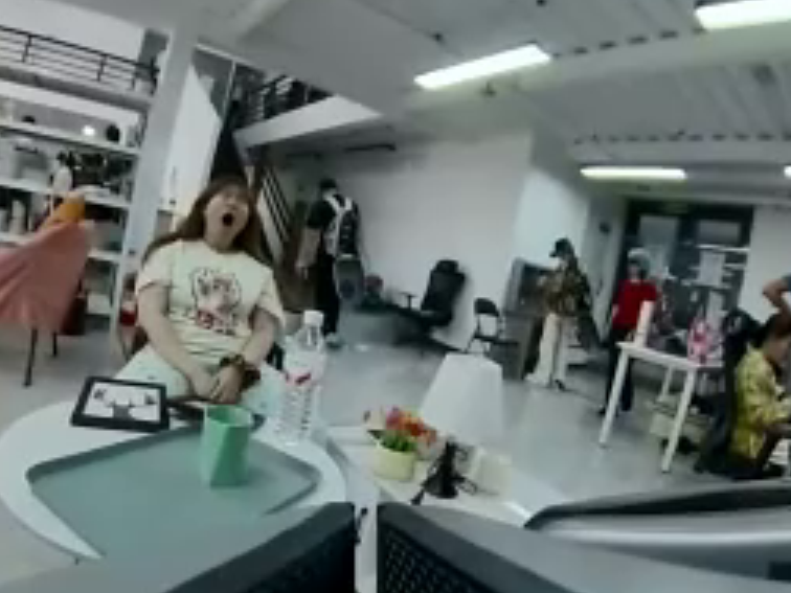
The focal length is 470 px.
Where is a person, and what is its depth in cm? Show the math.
Position in the image: (202, 302)
Endpoints: (140, 279), (277, 295)
Apparent size = √((277 - 140)² + (295 - 279)²) = 138 px
True size ≈ 42.4 cm
Distance = focal length · true size / apparent size = 470 · 42.4 / 138 = 144.4 cm
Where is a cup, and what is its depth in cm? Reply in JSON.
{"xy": [230, 450], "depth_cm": 56.3}
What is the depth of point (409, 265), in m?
5.683
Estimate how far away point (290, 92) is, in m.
5.994
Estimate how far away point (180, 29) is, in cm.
363.1
